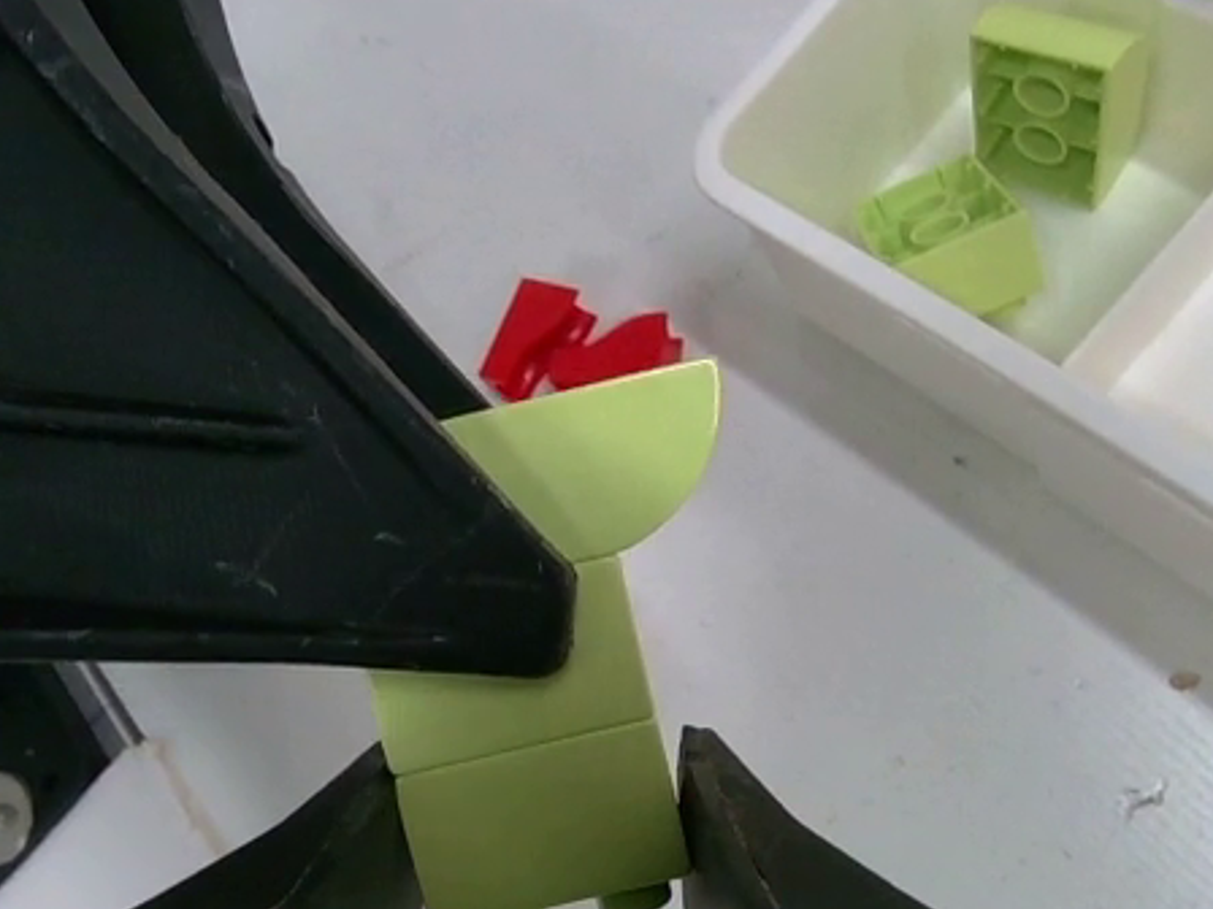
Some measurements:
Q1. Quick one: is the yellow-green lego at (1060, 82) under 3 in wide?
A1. Yes.

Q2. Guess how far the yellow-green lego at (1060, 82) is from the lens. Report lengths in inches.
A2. 8.8 in or so.

